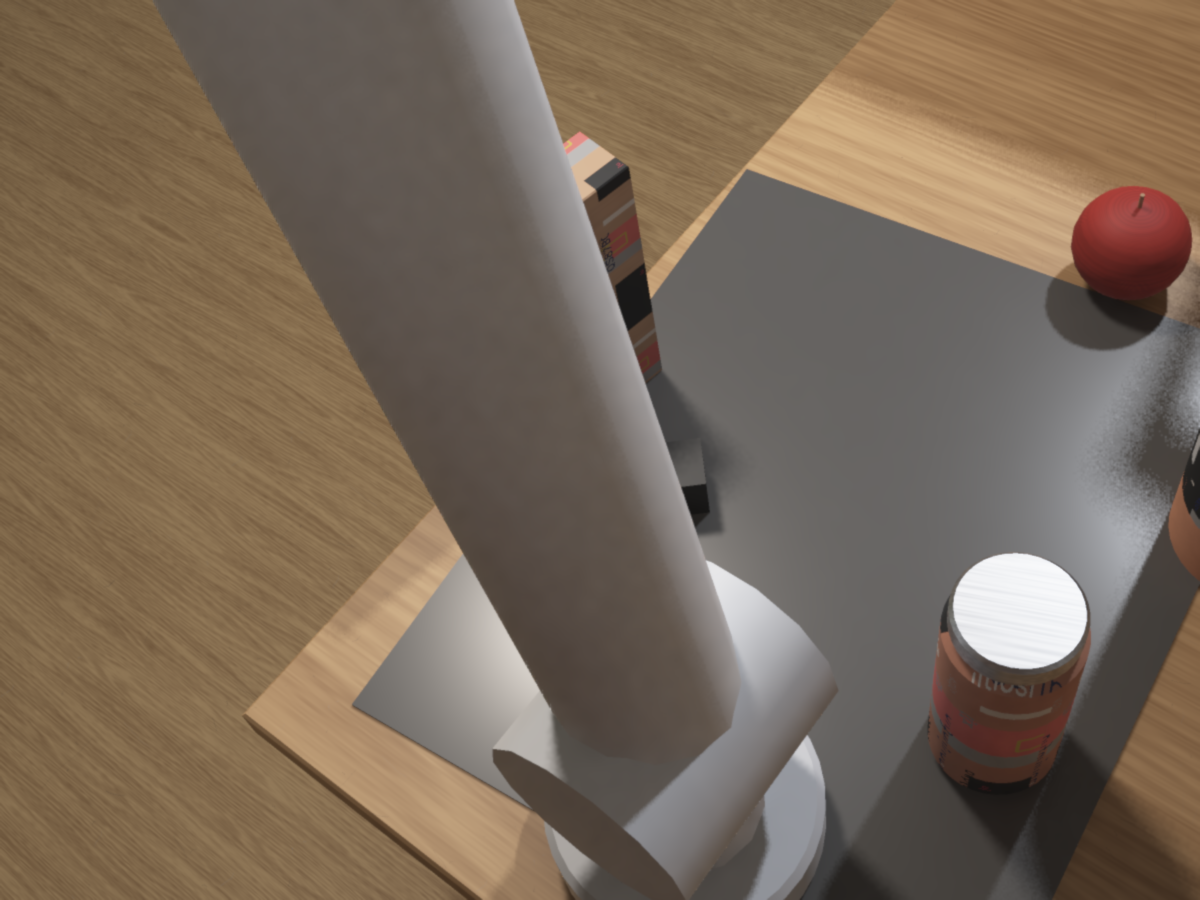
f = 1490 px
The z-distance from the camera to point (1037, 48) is one thousand thirty-nine millimetres.
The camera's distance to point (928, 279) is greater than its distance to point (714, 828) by three hundred eighteen millimetres.
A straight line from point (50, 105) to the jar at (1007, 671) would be two thousand fifty-eight millimetres long.
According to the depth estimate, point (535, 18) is two thousand two hundred sixty-six millimetres from the camera.
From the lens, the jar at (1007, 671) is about six hundred thirty-five millimetres away.
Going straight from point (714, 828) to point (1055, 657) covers one hundred sixty-three millimetres.
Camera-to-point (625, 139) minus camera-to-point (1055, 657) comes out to one thousand four hundred sixty-four millimetres.
